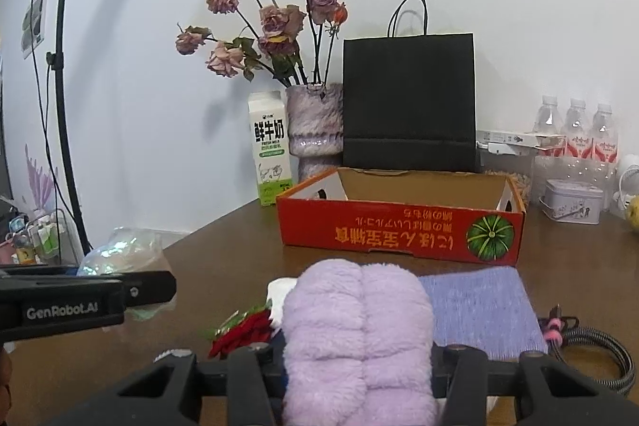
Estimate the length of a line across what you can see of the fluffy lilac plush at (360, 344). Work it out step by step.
Actual size ≈ 4.2 cm
Edge pixels: (286, 344), (431, 344)
Size in pixels = 431 − 286 = 145 px
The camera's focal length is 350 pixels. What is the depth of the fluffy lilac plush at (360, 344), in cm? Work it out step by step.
Depth = focal length × actual size ÷ size in pixels = 350 × 4.2 ÷ 145 = 10.1 cm
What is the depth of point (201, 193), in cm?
97.3
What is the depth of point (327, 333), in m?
0.098
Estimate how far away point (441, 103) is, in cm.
57.8
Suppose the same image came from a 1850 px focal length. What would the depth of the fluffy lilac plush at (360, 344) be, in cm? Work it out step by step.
Depth = focal length × actual size ÷ size in pixels = 1850 × 4.2 ÷ 145 = 53.6 cm
